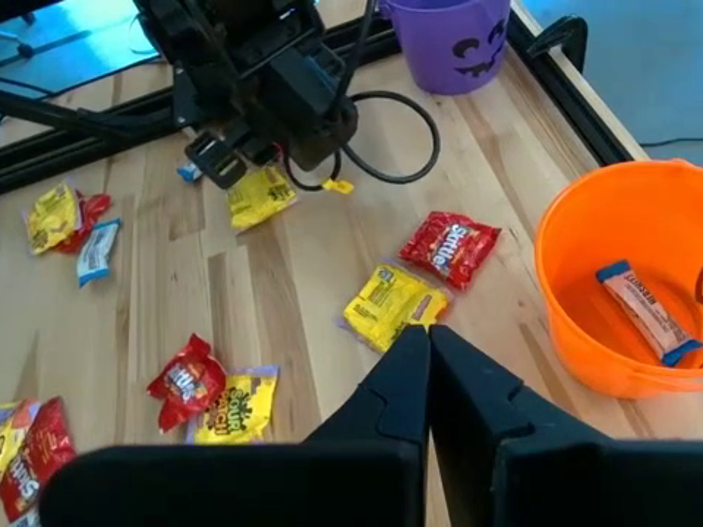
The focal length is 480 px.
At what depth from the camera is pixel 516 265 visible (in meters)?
0.416

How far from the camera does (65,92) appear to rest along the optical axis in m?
0.760

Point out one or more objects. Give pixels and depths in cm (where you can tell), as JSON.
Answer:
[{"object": "orange bucket", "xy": [671, 277], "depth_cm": 35.2}, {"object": "blue-and-white bar", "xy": [643, 315], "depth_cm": 34.0}, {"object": "cable", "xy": [438, 142]}]

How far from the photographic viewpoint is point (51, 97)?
2.497 feet

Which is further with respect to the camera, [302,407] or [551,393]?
[302,407]

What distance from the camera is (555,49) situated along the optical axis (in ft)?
1.706

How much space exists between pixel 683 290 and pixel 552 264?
113 mm

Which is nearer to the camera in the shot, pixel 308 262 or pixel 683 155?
pixel 308 262

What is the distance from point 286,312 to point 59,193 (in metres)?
0.350

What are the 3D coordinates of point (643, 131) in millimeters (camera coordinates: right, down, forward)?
(951, -432, 1469)

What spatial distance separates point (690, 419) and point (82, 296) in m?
0.576

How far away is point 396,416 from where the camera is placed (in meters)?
0.064

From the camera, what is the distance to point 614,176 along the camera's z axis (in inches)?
12.17

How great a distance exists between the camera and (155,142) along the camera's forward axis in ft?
2.105

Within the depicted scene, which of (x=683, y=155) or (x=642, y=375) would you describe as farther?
(x=683, y=155)

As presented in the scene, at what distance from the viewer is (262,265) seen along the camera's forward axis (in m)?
0.491

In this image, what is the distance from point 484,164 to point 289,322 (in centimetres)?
25.3

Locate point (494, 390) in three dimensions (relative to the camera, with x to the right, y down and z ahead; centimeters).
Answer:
(2.2, 1.9, 7.1)
